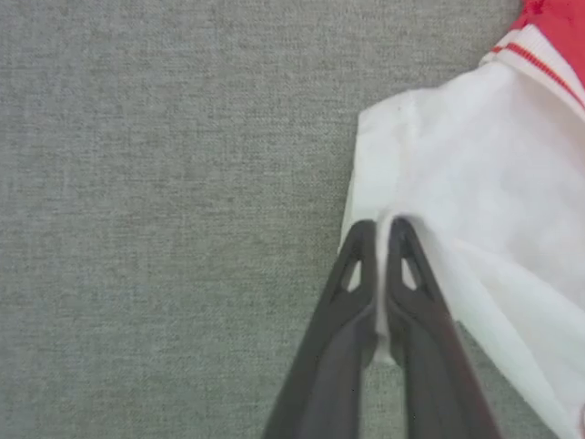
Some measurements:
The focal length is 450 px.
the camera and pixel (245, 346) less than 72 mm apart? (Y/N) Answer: N
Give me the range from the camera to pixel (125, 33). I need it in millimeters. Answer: 147 mm
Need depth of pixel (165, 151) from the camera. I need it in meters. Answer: 0.145 m
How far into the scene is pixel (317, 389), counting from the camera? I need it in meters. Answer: 0.065 m
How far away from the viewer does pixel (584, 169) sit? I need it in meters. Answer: 0.128 m
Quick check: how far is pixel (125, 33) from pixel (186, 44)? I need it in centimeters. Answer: 2.0 cm
